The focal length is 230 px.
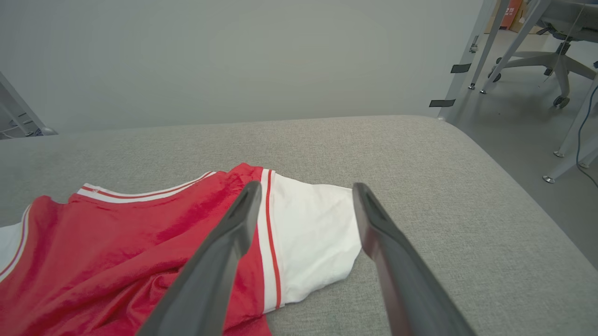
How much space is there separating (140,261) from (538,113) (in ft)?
5.609

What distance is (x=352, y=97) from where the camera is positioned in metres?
0.596

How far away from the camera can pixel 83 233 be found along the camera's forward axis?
226mm

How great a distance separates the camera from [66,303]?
6.28 inches

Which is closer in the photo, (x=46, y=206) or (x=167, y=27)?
(x=46, y=206)

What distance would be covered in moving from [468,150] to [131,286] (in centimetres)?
45.1

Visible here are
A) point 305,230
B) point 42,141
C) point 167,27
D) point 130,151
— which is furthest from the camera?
point 167,27

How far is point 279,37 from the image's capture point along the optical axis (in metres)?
0.499

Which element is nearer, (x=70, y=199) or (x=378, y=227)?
(x=378, y=227)

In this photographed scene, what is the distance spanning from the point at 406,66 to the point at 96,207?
63.7cm

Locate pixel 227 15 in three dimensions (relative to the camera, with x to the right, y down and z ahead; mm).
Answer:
(-148, -316, 470)

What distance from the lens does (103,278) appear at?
0.557ft

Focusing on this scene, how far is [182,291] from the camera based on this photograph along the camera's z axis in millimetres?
57

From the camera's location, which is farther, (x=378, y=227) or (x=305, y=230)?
(x=305, y=230)

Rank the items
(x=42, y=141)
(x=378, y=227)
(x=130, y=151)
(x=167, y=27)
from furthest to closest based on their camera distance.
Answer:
(x=167, y=27) > (x=42, y=141) > (x=130, y=151) > (x=378, y=227)

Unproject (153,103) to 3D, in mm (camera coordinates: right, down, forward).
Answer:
(-392, -170, 607)

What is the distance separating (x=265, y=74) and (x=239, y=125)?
0.667 ft

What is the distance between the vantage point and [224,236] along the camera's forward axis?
0.246ft

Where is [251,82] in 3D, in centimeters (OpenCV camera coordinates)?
(-11.9, -21.0, 56.9)

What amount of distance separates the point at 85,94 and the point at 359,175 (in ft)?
2.423

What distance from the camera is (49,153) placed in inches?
13.86

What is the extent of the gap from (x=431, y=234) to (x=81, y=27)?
768mm

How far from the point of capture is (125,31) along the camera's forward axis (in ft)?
1.602
